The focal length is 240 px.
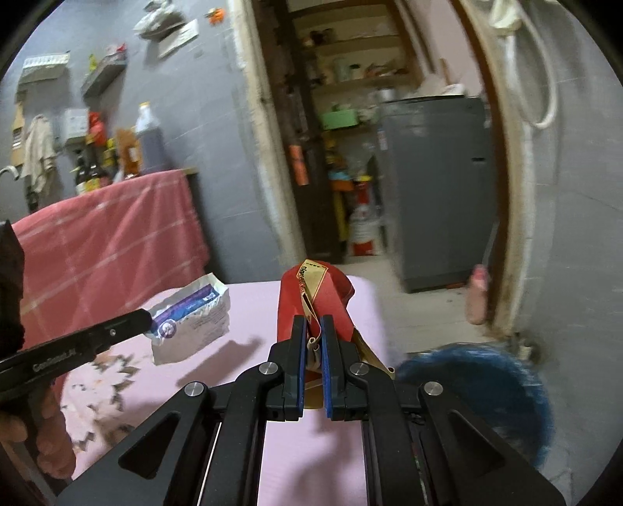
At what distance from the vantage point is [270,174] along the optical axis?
60.8 cm

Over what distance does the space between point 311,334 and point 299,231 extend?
1.999ft

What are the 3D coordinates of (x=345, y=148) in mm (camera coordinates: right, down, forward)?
(262, -811, 1596)

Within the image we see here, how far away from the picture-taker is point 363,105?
1.494 m

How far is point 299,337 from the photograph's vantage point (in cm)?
9.9

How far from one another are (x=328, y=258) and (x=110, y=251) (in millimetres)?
1287

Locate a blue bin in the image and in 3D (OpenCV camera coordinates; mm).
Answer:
(479, 389), at (274, 209, 269)

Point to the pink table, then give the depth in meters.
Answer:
(249, 304), 0.341 meters

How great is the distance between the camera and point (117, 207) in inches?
14.40

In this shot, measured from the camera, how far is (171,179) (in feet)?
1.722

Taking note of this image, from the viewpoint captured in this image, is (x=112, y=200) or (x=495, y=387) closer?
(x=495, y=387)

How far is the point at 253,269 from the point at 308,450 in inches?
25.05

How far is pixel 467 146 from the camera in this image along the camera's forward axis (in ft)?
2.408

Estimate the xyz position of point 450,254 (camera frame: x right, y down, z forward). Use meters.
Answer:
(0.626, -0.022, 0.931)

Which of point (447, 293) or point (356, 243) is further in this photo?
point (356, 243)

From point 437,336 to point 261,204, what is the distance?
2.521ft

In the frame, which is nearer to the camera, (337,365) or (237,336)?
(337,365)

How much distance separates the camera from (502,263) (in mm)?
602

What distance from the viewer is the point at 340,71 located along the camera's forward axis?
1404 mm
